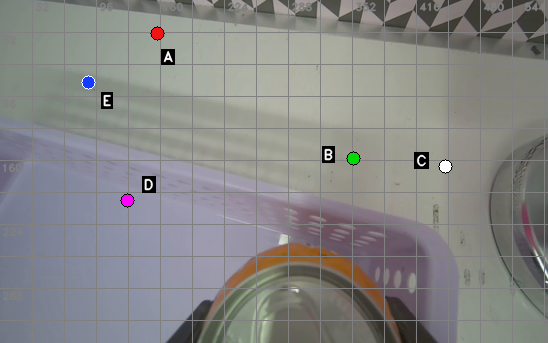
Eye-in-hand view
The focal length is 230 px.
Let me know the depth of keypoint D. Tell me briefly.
Keypoint D has a depth from the camera of 20 centimeters.
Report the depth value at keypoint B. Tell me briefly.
Keypoint B sits 20 centimeters from the camera.
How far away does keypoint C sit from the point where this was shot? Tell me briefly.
The camera is separated from keypoint C by 19 centimeters.
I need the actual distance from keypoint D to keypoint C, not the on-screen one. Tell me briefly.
The real-world distance between keypoint D and keypoint C is approximately 27 centimeters.
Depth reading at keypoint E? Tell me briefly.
The camera sees keypoint E at a depth of 25 centimeters.
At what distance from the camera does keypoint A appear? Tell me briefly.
In this image, the depth of keypoint A is roughly 26 centimeters.
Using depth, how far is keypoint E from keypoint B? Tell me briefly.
The distance of keypoint E from keypoint B is about 28 centimeters.
